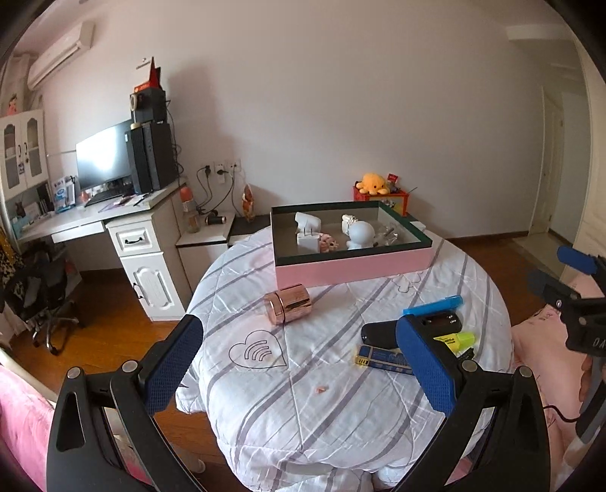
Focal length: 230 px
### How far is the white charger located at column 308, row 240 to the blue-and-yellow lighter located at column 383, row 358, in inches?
approximately 9.3 in

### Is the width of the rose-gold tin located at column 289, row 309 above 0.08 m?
no

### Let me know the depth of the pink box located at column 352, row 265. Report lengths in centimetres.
approximately 36.1 cm

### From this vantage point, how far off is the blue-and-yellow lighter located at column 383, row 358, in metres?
approximately 0.228 m

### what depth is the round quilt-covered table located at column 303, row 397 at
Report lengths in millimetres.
approximately 202 mm

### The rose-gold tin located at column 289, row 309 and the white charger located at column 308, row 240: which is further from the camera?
the white charger

